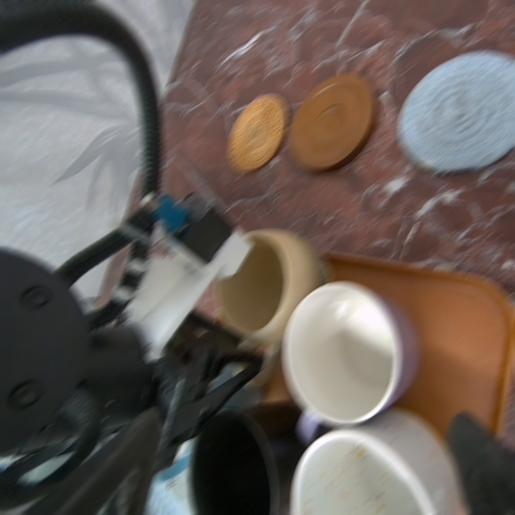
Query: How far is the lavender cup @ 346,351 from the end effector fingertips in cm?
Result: 17.8
